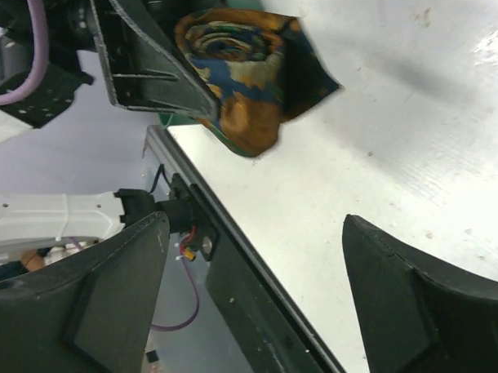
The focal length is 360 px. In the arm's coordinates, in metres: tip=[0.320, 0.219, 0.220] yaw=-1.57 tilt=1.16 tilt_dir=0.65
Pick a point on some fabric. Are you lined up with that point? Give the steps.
Fabric: pixel (246, 48)
Spot straight below the gripper: (476, 191)
Offset right in the image ≈ -0.059 m
Offset up in the image ≈ 0.092 m
Image right, in the arm's axes = (cos(yaw), sin(yaw)) = (cos(-1.57), sin(-1.57)) = (0.001, -1.000)
Image up, in the arm's axes = (-sin(yaw), cos(yaw)) = (1.000, 0.001)
Move = offset right × image right + offset up × image up = -0.059 × (0.001, -1.000) + 0.092 × (1.000, 0.001) = (0.092, 0.059) m
Goal = tip + move = (0.320, 0.219) + (0.092, 0.059) = (0.412, 0.278) m
Distance to move = √(0.092² + 0.059²) = 0.109 m
Lined up (within 0.02 m)? 0.109 ≥ 0.02, so no
